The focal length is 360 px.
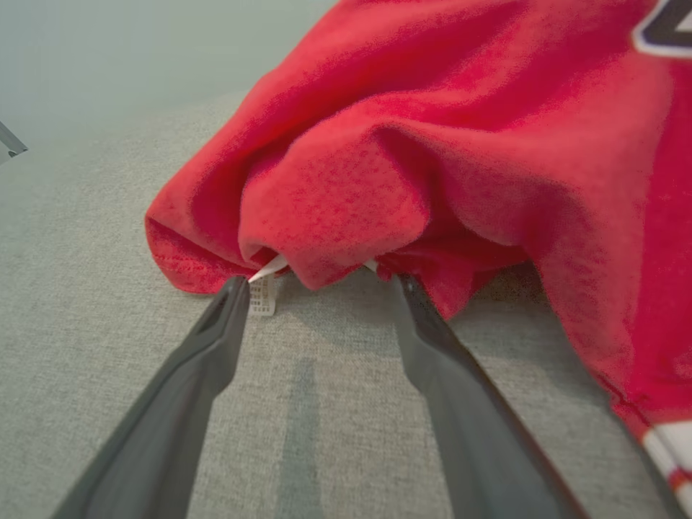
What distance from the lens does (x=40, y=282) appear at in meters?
0.21

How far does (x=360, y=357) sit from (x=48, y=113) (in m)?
0.99

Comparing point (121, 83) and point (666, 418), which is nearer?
point (666, 418)

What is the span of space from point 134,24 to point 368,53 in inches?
27.56

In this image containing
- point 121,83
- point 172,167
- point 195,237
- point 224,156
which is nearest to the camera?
point 224,156

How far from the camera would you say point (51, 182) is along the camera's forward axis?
1.027ft

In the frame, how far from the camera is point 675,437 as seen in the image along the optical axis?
0.10m

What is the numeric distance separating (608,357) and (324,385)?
0.290 feet

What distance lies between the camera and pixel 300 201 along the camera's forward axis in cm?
10.2

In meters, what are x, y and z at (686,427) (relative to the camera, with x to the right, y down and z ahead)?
(0.090, 0.044, 0.099)

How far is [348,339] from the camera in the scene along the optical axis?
14.2 cm

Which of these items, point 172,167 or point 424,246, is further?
point 172,167

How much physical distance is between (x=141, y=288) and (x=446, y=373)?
0.17 meters

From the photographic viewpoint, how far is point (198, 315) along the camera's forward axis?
0.544 feet

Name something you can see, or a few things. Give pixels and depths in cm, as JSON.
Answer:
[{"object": "grey woven fabric cushion", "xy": [26, 347], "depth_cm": 18.4}, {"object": "crumpled red jersey garment", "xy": [423, 158], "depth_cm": 9.1}, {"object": "small white printed label", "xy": [264, 295], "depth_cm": 16.3}]

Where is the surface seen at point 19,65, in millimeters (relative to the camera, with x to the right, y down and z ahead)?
(-676, -406, 646)

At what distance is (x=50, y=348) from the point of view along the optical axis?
0.18 m

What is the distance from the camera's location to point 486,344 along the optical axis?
0.427 ft
